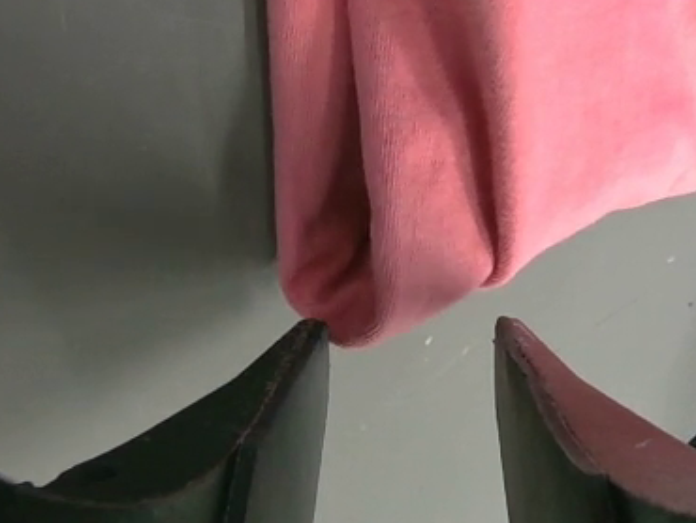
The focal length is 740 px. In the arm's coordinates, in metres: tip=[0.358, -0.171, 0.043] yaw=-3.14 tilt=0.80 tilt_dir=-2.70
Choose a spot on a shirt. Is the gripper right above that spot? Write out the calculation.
Shirt: pixel (584, 17)
Spot straight below the gripper: (397, 330)
Gap right in the image ~ 0.063 m
Gap up in the image ~ 0.051 m
Image right, in the arm's axes = (cos(yaw), sin(yaw)) = (cos(-3.14), sin(-3.14)) = (-1.000, -0.002)
Image up, in the arm's axes = (-sin(yaw), cos(yaw)) = (0.002, -1.000)
Move = gap right * image right + gap up * image up = 0.063 * (-1.000, -0.002) + 0.051 * (0.002, -1.000) = (-0.063, -0.051) m
Goal = tip + move = (0.358, -0.171) + (-0.063, -0.051) = (0.295, -0.222) m
Distance to move = sqrt((-0.063)**2 + (-0.051)**2) = 0.081 m
Lined up (within 0.02 m)? 0.081 >= 0.02, so no
